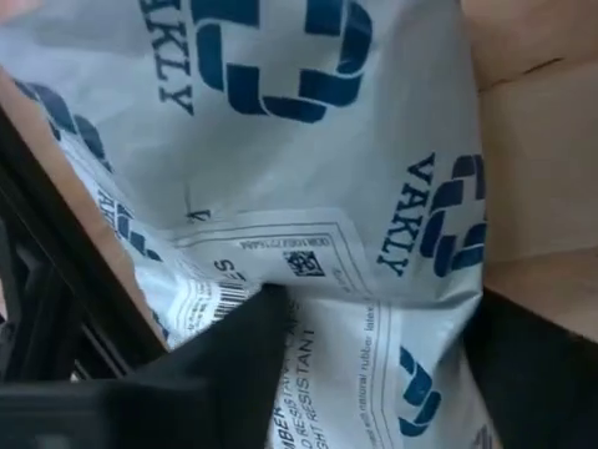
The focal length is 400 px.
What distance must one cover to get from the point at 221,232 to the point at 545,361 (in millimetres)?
71

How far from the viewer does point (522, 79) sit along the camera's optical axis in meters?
0.095

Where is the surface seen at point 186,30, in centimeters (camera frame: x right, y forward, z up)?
(-1.9, 7.2, 3.3)

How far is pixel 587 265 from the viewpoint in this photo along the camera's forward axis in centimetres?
10.6

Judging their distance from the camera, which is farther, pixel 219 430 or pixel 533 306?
pixel 533 306

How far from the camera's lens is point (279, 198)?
0.086m

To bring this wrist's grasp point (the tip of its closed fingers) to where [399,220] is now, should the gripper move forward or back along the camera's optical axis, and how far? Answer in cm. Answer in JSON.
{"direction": "back", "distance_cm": 2.7}

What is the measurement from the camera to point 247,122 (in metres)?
0.080

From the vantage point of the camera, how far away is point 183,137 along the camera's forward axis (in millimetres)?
83

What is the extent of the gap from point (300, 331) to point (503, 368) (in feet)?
0.164

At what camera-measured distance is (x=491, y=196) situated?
0.112 m

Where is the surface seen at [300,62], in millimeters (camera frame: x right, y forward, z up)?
(0, 71, 28)

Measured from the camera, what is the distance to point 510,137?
0.337 feet

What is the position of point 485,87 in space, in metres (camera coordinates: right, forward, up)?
(0.049, 0.101, 0.036)

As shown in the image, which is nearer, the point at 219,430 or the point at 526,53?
the point at 219,430

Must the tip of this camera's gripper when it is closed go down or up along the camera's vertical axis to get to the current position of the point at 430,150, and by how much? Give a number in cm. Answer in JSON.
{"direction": "up", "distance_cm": 3.5}

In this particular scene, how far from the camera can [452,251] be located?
3.37 inches

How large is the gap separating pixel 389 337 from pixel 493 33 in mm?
78

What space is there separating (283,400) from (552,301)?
8.6 cm

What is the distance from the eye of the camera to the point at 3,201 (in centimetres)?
19.9

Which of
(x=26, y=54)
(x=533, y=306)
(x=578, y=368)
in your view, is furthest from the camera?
(x=533, y=306)

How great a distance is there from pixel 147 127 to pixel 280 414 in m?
0.085

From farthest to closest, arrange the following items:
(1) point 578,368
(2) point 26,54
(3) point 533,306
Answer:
1. (3) point 533,306
2. (2) point 26,54
3. (1) point 578,368

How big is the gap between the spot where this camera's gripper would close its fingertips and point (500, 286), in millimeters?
46

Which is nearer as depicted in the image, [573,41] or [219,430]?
[219,430]

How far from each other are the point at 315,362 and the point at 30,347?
0.159m

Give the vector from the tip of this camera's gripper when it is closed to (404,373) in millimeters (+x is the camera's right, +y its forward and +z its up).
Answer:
(4, -14, -15)
